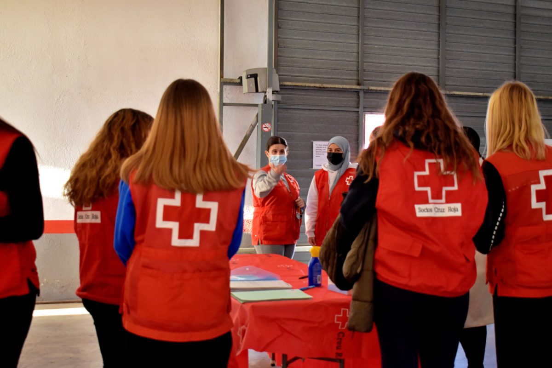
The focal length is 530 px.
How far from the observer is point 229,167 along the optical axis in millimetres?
1647

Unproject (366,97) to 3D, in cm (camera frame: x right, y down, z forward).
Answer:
(116, -111, 675)

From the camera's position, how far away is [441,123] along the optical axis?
1807 millimetres

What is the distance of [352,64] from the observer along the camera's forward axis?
264 inches

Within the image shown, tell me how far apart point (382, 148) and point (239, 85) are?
462 cm

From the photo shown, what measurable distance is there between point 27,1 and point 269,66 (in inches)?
105

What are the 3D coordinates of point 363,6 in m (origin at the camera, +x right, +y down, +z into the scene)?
(1.10, -2.23, 6.64)

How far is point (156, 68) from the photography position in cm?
603

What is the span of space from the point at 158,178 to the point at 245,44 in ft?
16.2

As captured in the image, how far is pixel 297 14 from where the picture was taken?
21.1 ft

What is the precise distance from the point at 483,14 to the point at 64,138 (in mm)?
5501

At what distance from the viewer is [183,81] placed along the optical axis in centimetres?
168

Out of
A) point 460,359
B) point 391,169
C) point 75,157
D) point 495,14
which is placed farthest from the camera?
point 495,14

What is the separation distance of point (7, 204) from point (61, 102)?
14.7 ft

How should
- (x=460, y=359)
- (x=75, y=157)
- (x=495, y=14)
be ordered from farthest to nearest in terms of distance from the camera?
(x=495, y=14) > (x=75, y=157) > (x=460, y=359)

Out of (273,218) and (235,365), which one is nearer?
(235,365)

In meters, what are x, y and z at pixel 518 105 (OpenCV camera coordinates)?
(0.98, -0.32, 2.14)

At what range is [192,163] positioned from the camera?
1.58 metres

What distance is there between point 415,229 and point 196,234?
2.28 ft

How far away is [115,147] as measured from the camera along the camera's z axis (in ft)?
6.99

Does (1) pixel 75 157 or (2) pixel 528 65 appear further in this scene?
(2) pixel 528 65

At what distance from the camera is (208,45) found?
614 centimetres
